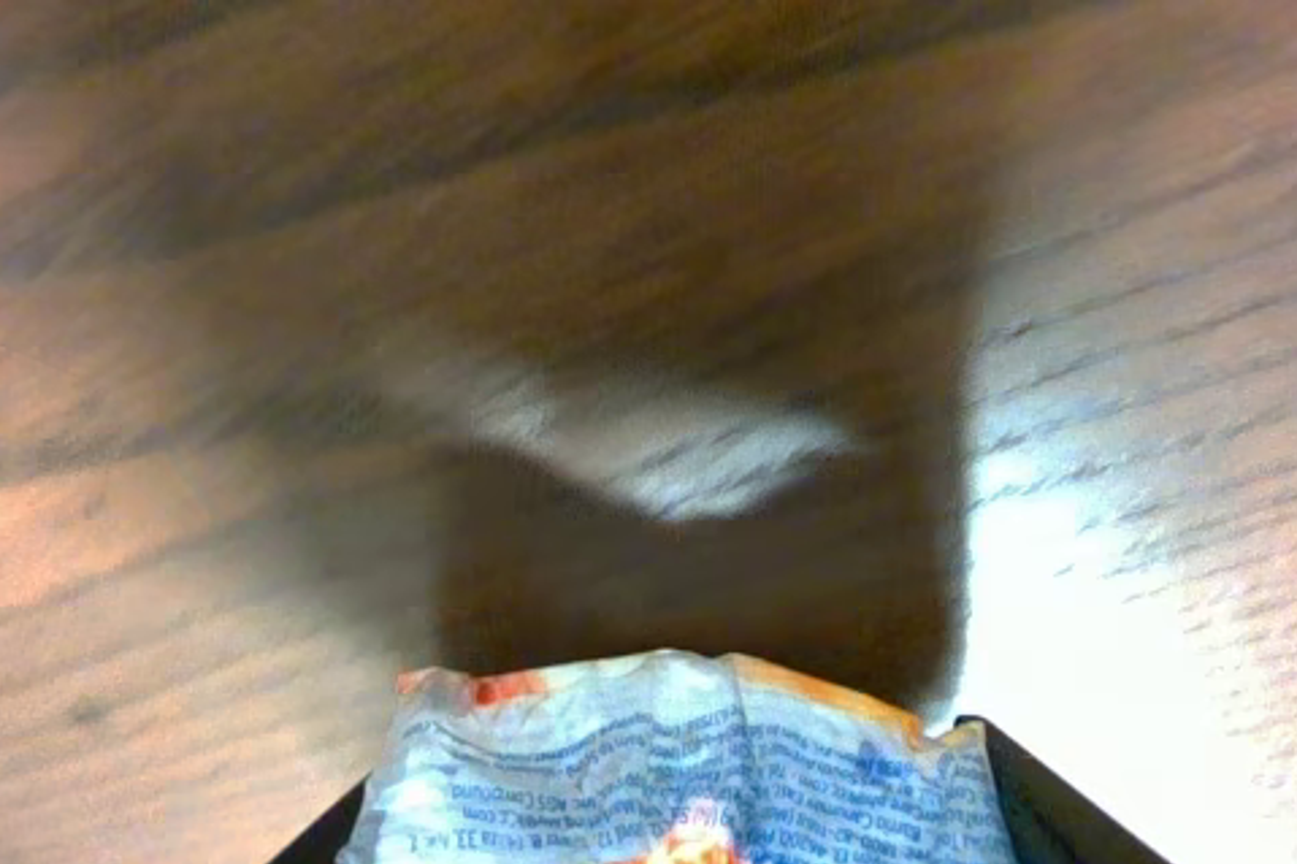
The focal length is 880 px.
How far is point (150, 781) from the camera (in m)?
0.11
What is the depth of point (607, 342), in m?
0.07
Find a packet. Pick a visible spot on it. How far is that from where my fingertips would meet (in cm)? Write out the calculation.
Where the fingertips would meet: pixel (675, 806), depth ≈ 9.5 cm
Packet: pixel (664, 811), depth ≈ 7.2 cm
Ahead = object depth − fingertip depth = 7.2 − 9.5 = -2.3 cm
Right of the fingertips ≈ -0.1 cm
Down from the fingertips ≈ -0.8 cm
Total distance = √(ahead² + right² + down²) = √((-2.3)² + (-0.1)² + (-0.8)²) = 2.4 cm
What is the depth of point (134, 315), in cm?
7.4
